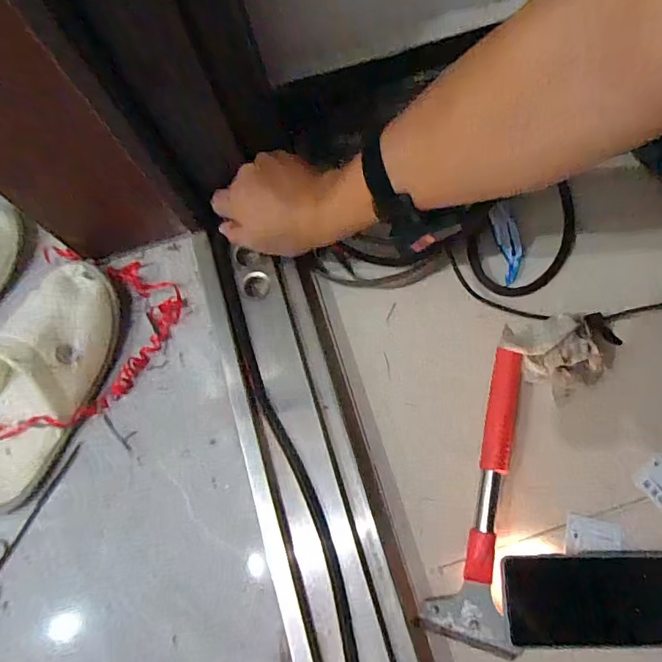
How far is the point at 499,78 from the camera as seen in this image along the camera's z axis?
0.31 m

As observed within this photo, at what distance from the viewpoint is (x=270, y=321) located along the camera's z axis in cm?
52.0

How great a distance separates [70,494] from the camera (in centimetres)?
50.9

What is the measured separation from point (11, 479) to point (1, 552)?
0.234ft

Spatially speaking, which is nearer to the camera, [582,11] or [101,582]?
[582,11]

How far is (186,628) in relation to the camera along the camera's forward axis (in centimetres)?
45.0

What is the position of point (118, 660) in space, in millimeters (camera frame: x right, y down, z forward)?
(-197, 309, 447)

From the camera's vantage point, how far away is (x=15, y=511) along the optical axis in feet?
1.67

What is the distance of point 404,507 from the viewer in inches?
18.55

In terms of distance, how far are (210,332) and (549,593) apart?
0.44 metres

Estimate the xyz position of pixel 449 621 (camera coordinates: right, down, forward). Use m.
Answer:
(0.114, 0.277, 0.430)

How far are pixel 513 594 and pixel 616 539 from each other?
11.9cm

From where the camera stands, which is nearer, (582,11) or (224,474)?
(582,11)

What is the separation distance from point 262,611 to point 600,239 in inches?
21.47

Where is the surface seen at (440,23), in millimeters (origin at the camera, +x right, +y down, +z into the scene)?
(137, -372, 597)

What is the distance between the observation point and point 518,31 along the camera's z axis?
305 millimetres

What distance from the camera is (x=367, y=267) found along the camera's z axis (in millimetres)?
549

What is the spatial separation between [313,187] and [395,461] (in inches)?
11.13

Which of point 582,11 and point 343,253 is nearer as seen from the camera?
point 582,11

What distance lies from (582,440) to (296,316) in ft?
1.09

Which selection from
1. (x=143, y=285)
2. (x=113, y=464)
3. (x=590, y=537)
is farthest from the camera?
(x=143, y=285)

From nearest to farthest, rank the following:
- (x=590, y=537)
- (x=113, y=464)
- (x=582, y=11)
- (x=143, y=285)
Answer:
(x=582, y=11)
(x=590, y=537)
(x=113, y=464)
(x=143, y=285)

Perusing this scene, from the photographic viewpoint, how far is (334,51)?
1.977 feet
